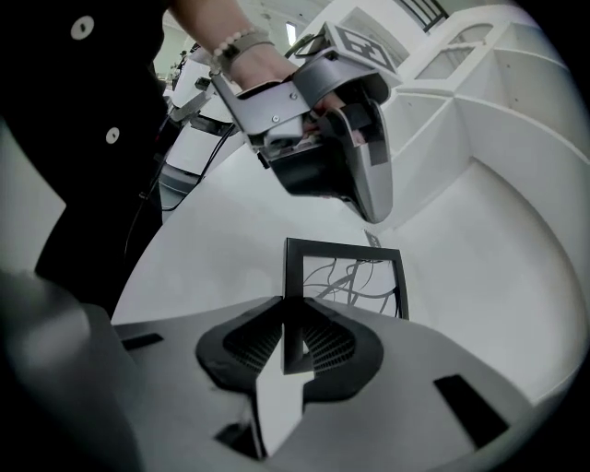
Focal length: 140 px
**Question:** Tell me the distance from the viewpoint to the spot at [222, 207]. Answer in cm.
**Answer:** 21 centimetres

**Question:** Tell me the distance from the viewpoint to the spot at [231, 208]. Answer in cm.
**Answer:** 22 centimetres

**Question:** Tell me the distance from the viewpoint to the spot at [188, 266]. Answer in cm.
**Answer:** 14 centimetres

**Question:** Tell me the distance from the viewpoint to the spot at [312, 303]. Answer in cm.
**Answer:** 10 centimetres

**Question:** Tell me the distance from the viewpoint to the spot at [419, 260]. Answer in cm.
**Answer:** 36 centimetres

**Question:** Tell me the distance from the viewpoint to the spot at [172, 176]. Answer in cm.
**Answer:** 84 centimetres

